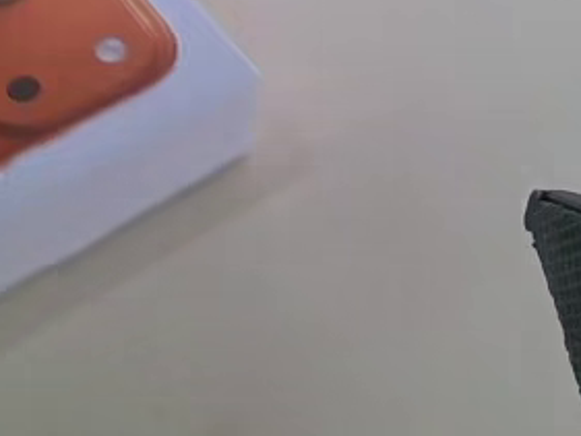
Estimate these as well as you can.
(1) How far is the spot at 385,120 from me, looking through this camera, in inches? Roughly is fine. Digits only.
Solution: 8
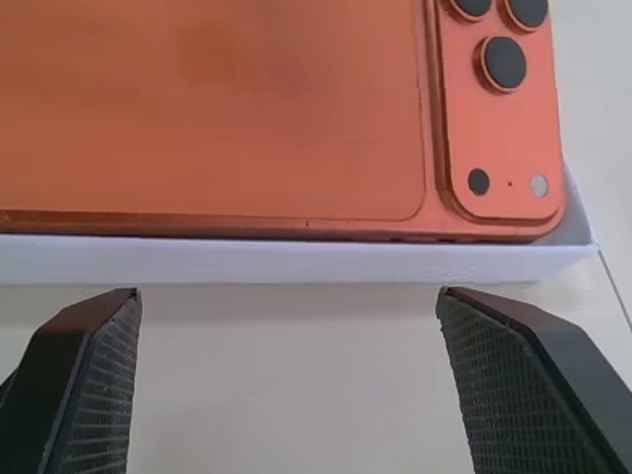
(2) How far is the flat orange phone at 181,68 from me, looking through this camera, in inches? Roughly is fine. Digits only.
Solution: 5
